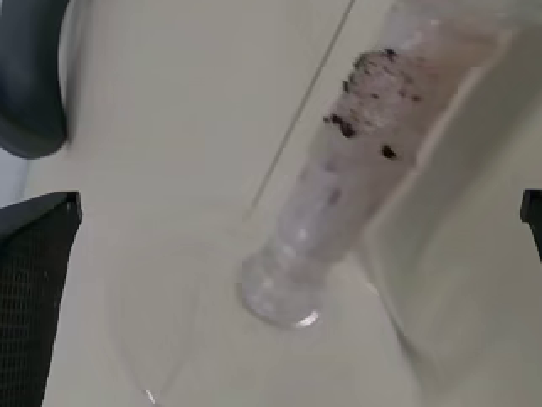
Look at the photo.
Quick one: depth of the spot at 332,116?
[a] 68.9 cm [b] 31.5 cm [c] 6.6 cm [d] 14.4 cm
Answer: d
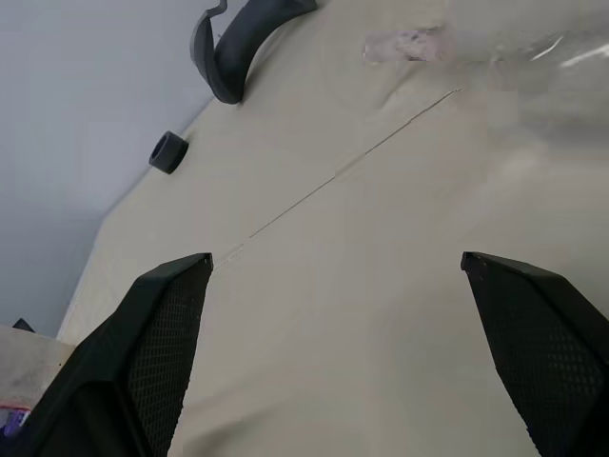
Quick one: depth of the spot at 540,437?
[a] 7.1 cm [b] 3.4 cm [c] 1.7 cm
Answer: a
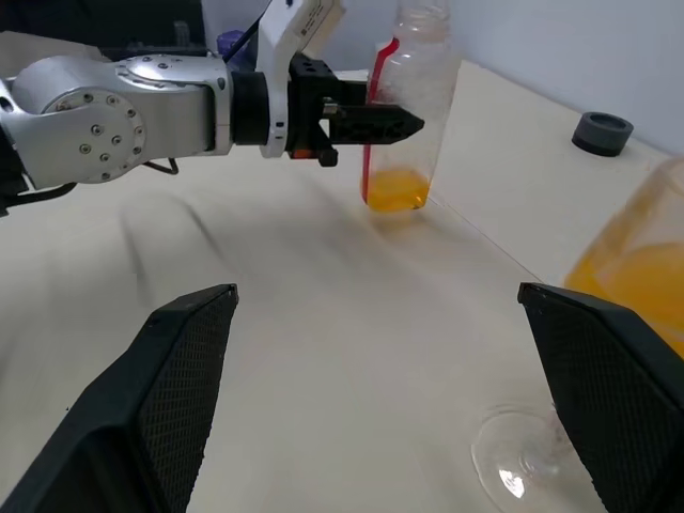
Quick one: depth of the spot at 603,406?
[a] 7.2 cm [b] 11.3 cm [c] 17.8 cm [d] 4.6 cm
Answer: a
